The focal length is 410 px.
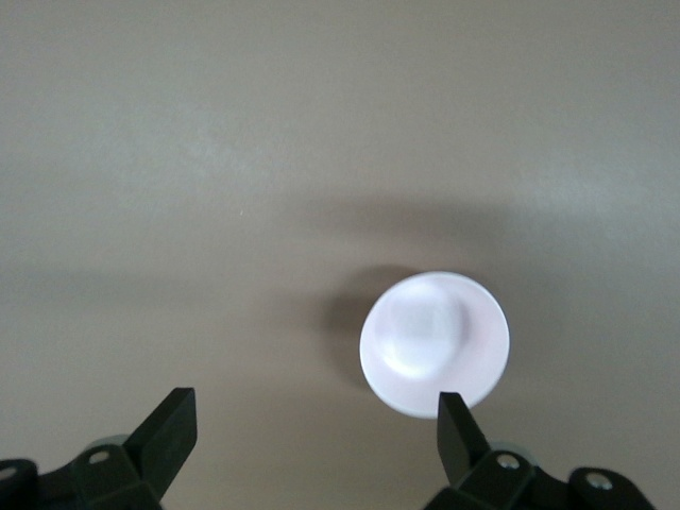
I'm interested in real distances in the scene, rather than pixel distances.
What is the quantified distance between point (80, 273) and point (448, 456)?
0.339m

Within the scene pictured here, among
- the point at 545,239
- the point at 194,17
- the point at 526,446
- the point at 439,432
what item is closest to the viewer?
the point at 439,432

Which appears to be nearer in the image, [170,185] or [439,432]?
[439,432]

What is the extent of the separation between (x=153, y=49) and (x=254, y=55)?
0.080 m

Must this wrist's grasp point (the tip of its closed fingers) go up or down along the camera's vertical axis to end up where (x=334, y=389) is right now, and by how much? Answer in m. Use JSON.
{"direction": "down", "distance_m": 0.055}

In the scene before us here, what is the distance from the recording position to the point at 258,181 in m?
0.343

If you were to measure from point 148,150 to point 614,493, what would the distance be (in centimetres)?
35.8

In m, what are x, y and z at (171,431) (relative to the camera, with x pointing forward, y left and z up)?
(0.131, 0.055, -0.055)

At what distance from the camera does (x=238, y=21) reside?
12.74 inches

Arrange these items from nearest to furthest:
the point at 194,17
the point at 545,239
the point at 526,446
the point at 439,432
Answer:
the point at 439,432, the point at 194,17, the point at 545,239, the point at 526,446

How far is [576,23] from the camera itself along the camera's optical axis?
33.4 centimetres

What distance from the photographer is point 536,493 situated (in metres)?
0.098

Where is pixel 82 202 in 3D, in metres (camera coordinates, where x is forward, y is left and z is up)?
(0.339, 0.217, 0.047)

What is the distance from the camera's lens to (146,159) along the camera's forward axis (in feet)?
1.103

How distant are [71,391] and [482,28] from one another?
469 mm

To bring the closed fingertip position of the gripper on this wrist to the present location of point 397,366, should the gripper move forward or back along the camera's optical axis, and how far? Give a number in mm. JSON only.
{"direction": "forward", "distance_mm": 199}

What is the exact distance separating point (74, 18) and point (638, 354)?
56.0 centimetres

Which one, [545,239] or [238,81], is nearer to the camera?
[238,81]

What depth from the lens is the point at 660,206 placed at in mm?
360

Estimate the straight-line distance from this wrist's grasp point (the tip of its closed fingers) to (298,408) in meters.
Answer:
0.224

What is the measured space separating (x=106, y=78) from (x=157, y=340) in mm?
220

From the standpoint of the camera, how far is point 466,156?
13.65 inches

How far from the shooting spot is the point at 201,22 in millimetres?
323

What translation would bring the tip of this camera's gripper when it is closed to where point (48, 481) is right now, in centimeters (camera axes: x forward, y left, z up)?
(-6.0, 6.5, 0.5)

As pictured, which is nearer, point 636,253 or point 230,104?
point 230,104

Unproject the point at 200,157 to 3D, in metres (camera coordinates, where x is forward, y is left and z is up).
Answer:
(0.338, 0.118, 0.084)

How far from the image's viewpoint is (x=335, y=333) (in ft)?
1.199
